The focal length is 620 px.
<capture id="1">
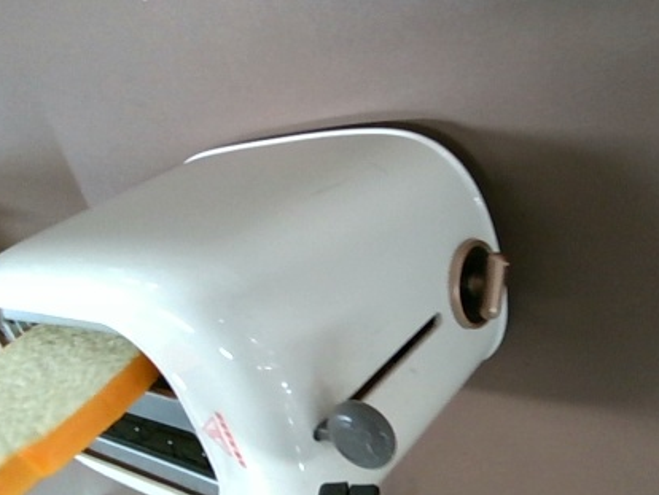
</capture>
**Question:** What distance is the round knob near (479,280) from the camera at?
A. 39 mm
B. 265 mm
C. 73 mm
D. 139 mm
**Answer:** B. 265 mm

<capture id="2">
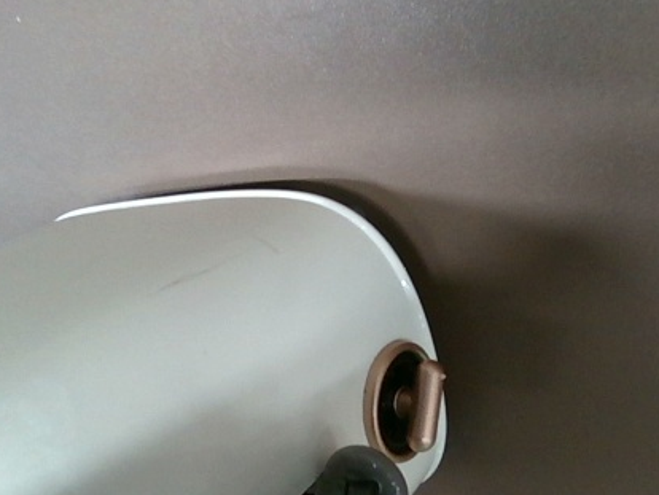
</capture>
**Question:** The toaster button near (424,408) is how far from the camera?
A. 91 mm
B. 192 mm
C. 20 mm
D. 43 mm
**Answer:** B. 192 mm

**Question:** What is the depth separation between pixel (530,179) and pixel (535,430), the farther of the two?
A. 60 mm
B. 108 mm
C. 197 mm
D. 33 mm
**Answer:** D. 33 mm

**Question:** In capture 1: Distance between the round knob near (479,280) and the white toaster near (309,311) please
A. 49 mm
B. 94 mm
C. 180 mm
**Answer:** B. 94 mm

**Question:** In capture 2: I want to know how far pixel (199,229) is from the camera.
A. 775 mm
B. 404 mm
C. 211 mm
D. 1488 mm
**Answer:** C. 211 mm

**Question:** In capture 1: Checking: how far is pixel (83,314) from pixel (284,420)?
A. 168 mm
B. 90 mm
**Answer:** B. 90 mm

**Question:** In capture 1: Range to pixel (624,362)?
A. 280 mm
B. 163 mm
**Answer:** A. 280 mm

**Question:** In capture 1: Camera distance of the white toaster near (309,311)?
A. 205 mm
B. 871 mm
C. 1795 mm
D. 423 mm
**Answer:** A. 205 mm

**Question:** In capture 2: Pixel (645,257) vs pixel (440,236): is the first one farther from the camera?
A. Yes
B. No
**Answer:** B. No

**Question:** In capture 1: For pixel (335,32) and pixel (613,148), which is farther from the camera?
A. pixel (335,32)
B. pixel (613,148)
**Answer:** A. pixel (335,32)

